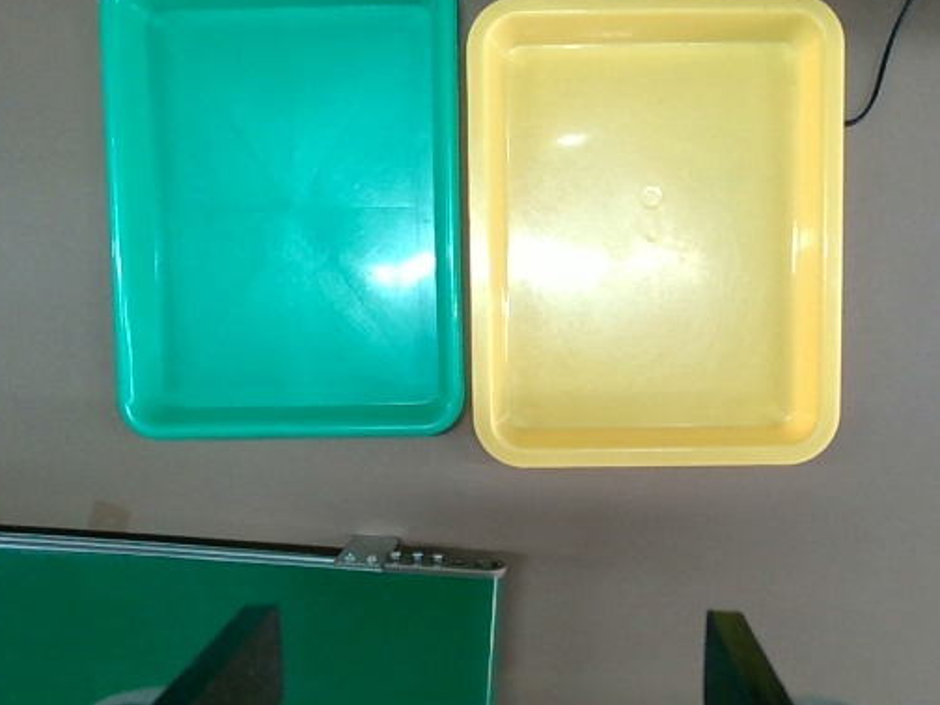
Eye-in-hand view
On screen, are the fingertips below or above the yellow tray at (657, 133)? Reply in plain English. In the picture, the fingertips are below the yellow tray at (657, 133).
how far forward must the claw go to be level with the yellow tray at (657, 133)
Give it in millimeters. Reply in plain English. The approach-axis offset between the TCP and the yellow tray at (657, 133) is 393 mm.
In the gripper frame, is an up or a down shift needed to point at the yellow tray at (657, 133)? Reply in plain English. To aim directly at the yellow tray at (657, 133), the end effector must shift, in its own frame, up.
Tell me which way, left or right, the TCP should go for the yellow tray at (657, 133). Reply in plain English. Measured against the claw, the yellow tray at (657, 133) lies right.
